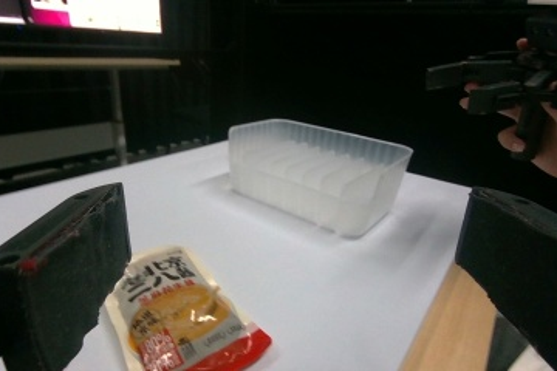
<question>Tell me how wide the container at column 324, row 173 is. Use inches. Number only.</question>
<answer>9.3</answer>
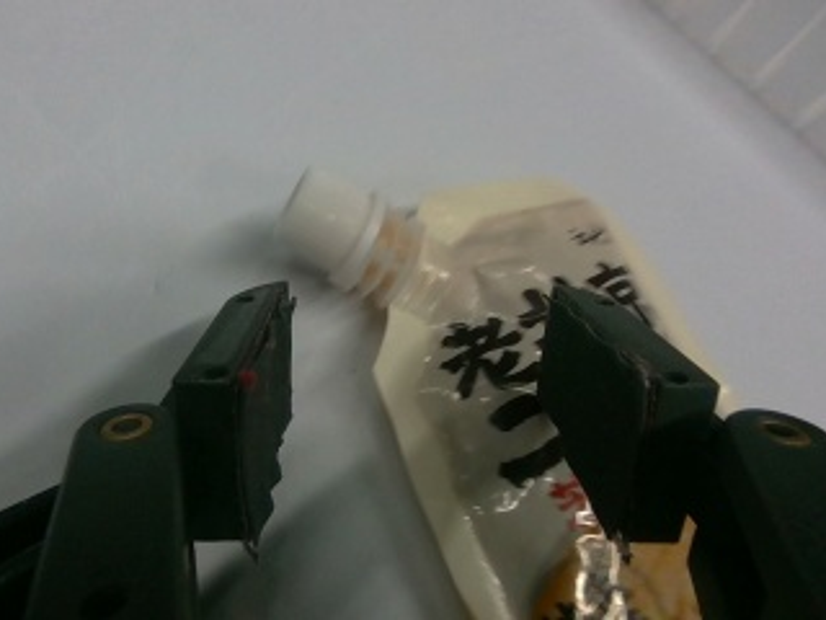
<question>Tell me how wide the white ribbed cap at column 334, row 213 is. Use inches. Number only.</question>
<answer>0.7</answer>
